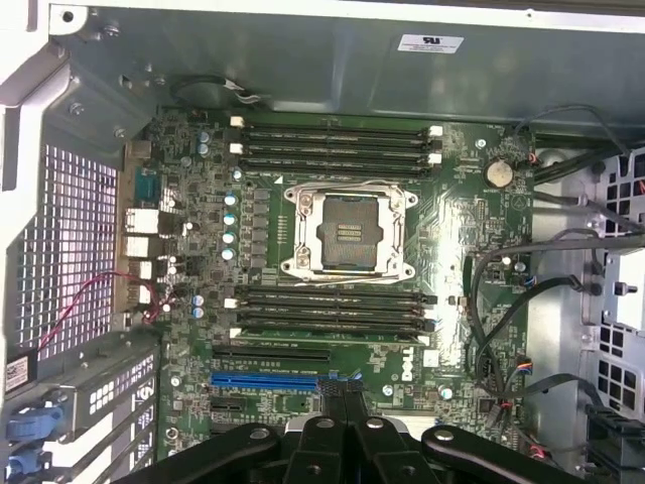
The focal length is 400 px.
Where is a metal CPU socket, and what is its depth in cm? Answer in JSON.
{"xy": [350, 226], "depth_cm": 31.0}
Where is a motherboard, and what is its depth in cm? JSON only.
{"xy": [312, 244], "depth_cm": 30.9}
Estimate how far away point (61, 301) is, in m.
0.220
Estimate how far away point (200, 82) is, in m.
0.257
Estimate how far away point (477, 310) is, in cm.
30.8
